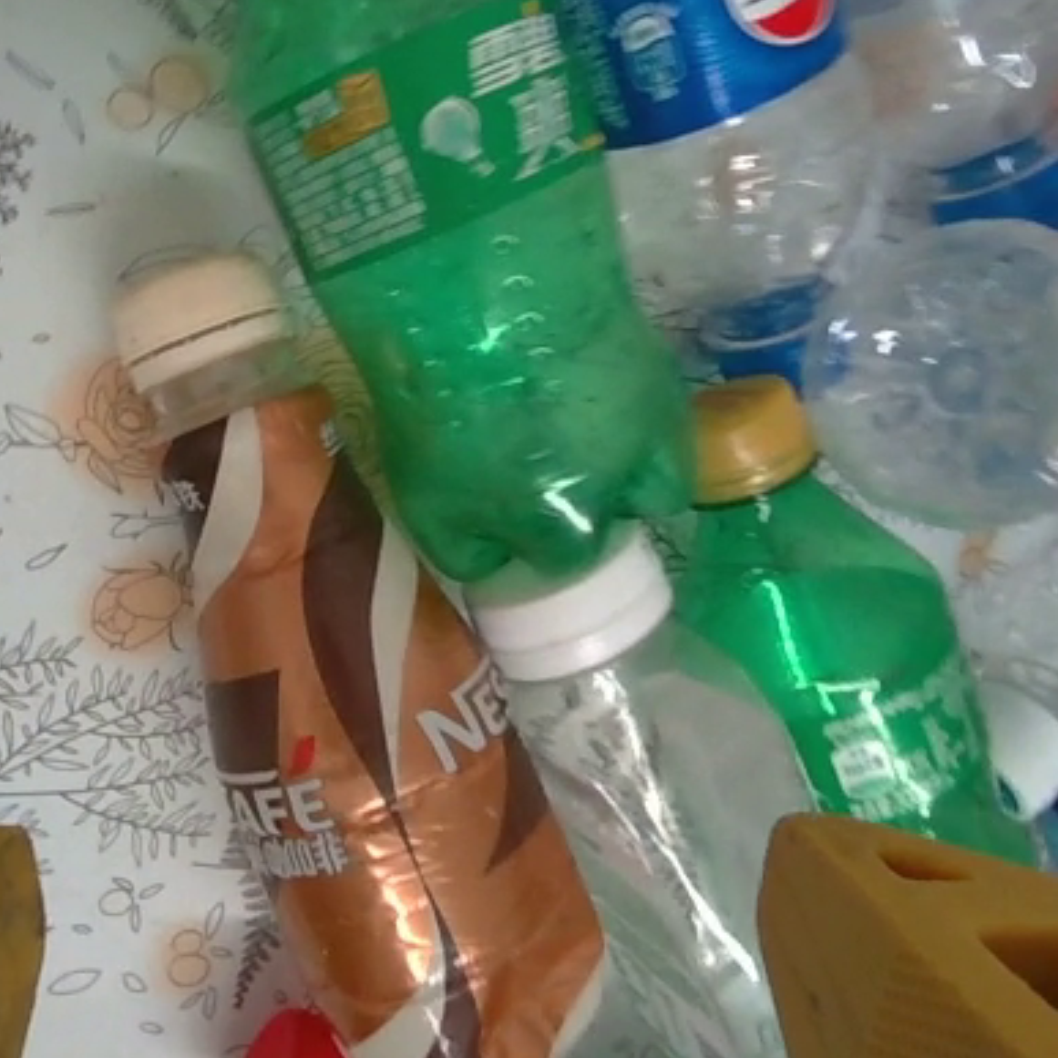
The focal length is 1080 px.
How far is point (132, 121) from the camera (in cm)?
21.3
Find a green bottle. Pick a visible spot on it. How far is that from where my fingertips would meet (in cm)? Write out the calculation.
Where the fingertips would meet: pixel (401, 874), depth: about 9.3 cm
Green bottle: pixel (444, 255), depth: about 18.1 cm
Ahead = object depth - fingertip depth = 18.1 - 9.3 = 8.8 cm
Right of the fingertips: about 0.9 cm
Down from the fingertips: about -7.2 cm
Distance = sqrt(ahead^2 + right^2 + down^2) = sqrt(8.8^2 + 0.9^2 + (-7.2)^2) = 11.4 cm
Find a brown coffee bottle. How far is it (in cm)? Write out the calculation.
Location: (364, 777)
Edges: (212, 736), (467, 630)
Span in the image = sqrt((467 - 212)^2 + (736 - 630)^2) = 276 px
Physical span: about 5.1 cm
Distance from the camera = focal length * physical span / span in the image = 1080 * 5.1 / 276 = 20.0 cm
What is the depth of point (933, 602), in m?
0.232
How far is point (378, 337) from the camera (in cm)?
19.2
